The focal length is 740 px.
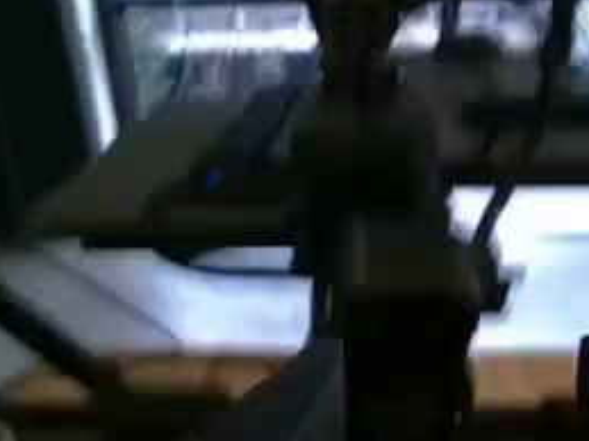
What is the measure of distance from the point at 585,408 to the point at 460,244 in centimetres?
15.6

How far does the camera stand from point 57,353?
56.8 cm

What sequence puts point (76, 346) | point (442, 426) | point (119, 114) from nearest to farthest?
point (442, 426), point (76, 346), point (119, 114)

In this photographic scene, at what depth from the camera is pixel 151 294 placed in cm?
89.2

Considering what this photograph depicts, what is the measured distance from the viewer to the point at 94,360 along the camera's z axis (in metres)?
0.575

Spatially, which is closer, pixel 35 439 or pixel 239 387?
pixel 35 439

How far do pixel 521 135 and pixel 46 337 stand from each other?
1.909 feet

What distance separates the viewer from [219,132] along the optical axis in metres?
1.153

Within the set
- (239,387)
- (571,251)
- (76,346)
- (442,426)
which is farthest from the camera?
(571,251)

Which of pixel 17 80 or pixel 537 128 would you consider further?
pixel 17 80

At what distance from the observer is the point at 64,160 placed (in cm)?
319.9

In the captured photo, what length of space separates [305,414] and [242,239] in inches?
33.07

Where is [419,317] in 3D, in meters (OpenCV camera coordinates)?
(0.041, 0.032, 0.239)

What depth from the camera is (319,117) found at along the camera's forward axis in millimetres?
310

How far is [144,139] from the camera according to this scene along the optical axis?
1.186m

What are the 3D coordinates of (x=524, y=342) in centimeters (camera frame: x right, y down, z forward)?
(70.2, 37.2, 217.5)

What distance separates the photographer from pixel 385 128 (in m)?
0.295

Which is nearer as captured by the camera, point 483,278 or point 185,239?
point 483,278

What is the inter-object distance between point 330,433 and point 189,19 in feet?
11.498

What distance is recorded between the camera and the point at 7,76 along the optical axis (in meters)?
2.940

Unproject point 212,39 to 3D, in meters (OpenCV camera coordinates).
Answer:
(-0.354, -0.814, 3.452)

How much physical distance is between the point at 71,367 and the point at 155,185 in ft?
1.541

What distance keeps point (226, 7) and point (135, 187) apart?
254.3 cm
